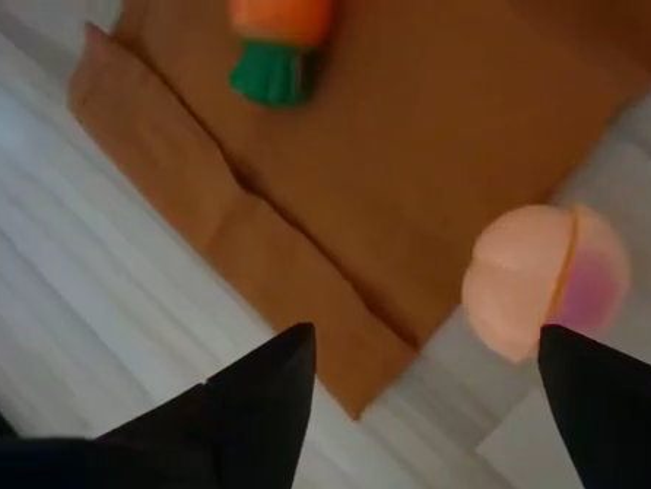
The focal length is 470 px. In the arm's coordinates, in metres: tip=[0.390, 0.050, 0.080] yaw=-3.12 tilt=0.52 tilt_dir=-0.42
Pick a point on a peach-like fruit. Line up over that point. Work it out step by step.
Peach-like fruit: at (543, 280)
Where the gripper would land: (488, 310)
Offset right in the image ≈ 0.017 m
Offset up in the image ≈ 0.012 m
Image right, in the arm's axes = (cos(yaw), sin(yaw)) = (cos(-3.12), sin(-3.12)) = (-1.000, -0.022)
Image up, in the arm's axes = (-sin(yaw), cos(yaw)) = (0.022, -1.000)
Move = offset right × image right + offset up × image up = 0.017 × (-1.000, -0.022) + 0.012 × (0.022, -1.000) = (-0.017, -0.012) m
Goal = tip + move = (0.390, 0.050) + (-0.017, -0.012) = (0.373, 0.038) m
Length of the move = √((-0.017)² + (-0.012)²) = 0.021 m
Lined up already (within 0.02 m)? 0.021 ≥ 0.02, so no
